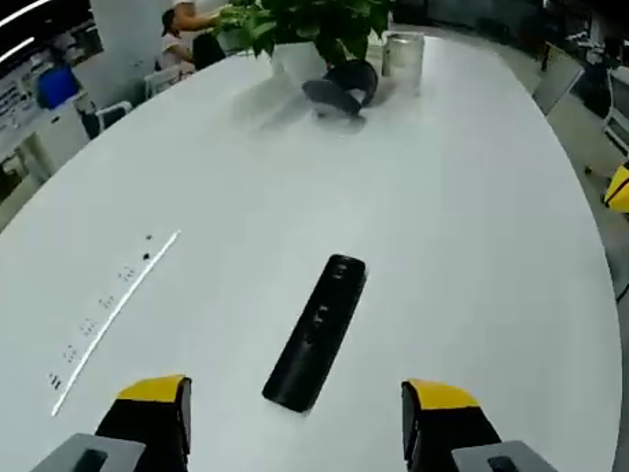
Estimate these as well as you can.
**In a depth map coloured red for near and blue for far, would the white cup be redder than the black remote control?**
no

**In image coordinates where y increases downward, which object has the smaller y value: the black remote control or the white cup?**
the white cup

